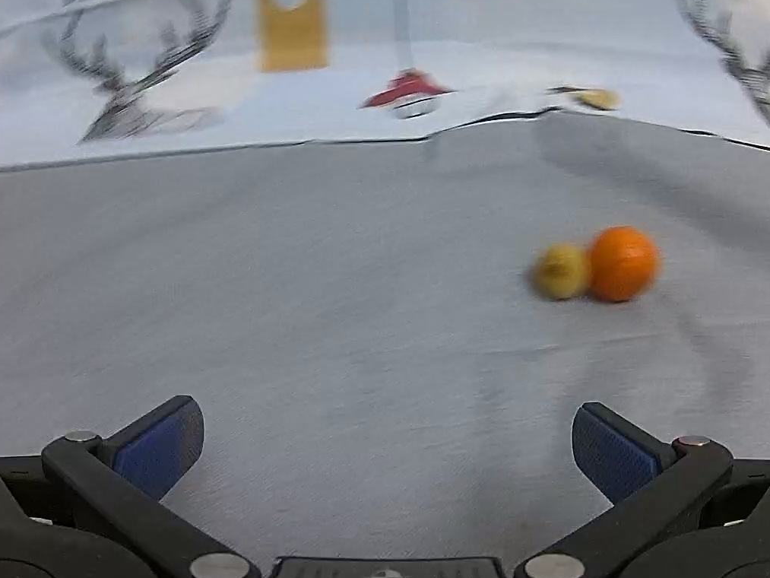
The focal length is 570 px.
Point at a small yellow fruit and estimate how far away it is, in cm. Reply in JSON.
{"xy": [562, 271], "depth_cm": 25.8}
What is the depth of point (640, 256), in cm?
24.9
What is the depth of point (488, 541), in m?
0.16
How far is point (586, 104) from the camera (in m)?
0.40
